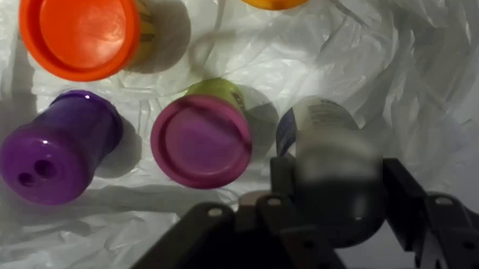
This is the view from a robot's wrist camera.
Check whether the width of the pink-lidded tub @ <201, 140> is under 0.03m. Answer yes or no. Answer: no
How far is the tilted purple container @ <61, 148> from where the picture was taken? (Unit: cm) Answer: roughly 19.5cm
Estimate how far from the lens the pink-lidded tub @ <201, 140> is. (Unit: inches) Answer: roughly 7.8in
